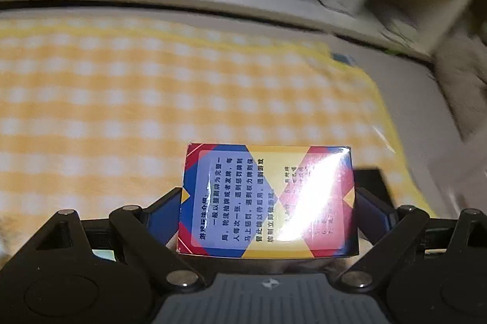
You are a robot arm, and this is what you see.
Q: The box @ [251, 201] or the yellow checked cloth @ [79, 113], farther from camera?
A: The yellow checked cloth
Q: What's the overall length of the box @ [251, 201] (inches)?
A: Roughly 3.1 in
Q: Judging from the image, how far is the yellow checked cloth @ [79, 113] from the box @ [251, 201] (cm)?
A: Roughly 22.9 cm
